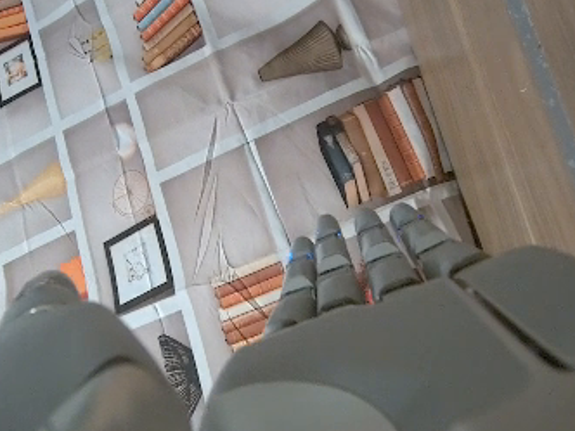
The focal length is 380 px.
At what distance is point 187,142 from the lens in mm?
578

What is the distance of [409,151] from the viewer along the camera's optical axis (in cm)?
49.8

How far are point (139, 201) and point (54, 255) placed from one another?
0.16 metres

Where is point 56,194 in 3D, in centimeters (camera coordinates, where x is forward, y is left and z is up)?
(62.2, 37.5, 3.1)

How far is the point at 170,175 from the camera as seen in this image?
575 mm

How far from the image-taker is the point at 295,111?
1.793ft

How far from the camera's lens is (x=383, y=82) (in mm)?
528

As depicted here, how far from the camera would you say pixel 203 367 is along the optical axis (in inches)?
20.27

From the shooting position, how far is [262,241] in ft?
1.72

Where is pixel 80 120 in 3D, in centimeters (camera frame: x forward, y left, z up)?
(63.2, 34.2, 14.5)

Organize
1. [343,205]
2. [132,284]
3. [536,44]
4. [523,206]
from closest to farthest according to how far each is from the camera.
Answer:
[536,44] → [523,206] → [343,205] → [132,284]

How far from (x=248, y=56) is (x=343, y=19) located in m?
0.15

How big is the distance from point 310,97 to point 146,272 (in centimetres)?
33.1

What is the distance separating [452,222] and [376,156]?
0.12m

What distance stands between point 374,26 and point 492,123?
268mm

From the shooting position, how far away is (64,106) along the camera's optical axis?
0.65 metres

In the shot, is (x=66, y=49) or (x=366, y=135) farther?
(x=66, y=49)

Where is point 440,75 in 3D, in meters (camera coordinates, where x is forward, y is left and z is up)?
(0.443, -0.176, 0.149)

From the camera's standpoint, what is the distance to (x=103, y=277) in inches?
22.63

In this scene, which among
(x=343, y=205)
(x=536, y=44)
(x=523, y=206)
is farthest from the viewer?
(x=343, y=205)

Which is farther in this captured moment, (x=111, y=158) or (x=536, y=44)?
(x=111, y=158)

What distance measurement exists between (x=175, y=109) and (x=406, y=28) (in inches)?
13.88

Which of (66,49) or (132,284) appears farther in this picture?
(66,49)
